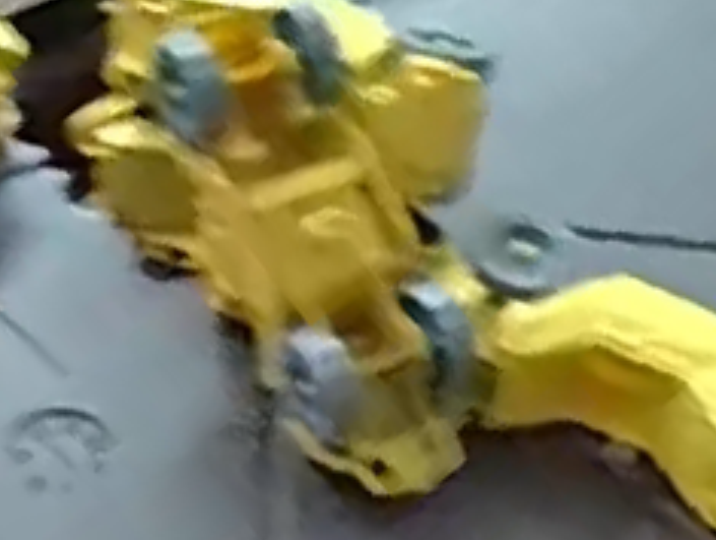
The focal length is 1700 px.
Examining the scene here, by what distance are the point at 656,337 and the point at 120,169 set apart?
23.9 cm

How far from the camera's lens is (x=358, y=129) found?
1.944ft

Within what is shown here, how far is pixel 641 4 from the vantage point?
836mm

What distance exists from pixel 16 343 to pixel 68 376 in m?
0.03

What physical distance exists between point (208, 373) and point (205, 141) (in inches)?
3.49

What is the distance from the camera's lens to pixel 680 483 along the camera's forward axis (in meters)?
0.59

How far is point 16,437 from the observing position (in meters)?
0.59

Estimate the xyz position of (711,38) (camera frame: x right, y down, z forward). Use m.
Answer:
(0.170, -0.112, 0.827)

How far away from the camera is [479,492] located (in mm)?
592

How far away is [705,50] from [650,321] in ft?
0.87

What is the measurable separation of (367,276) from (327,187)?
0.118 ft

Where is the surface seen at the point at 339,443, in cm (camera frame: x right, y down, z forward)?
(-0.6, 5.9, 58.0)

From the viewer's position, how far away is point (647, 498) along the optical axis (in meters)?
0.61

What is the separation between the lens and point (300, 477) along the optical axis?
0.59 m

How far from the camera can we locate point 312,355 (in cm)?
55.7

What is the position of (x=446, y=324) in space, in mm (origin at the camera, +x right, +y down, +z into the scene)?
(30, 19, 578)

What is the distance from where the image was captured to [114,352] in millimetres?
636

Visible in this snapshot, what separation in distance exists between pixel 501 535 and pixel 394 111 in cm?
15.1
